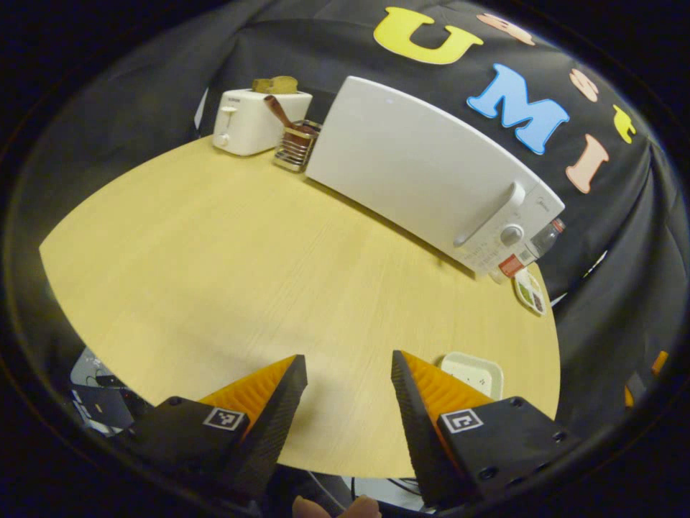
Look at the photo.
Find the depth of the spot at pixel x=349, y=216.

That's 0.361 meters.

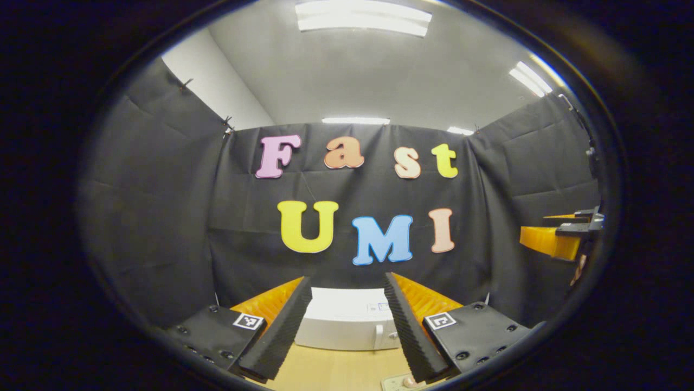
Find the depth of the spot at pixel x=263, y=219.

That's 0.937 meters.

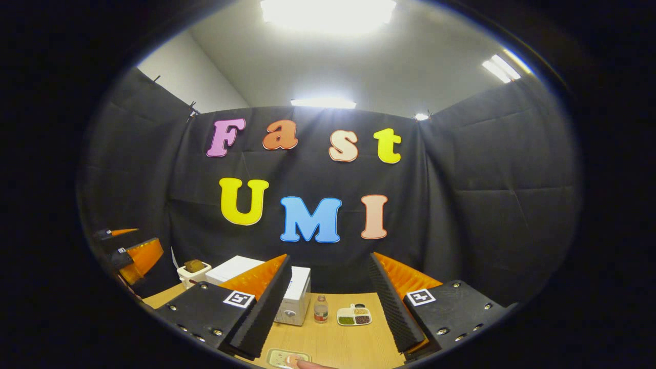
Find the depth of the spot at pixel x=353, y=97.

That's 2.199 meters.

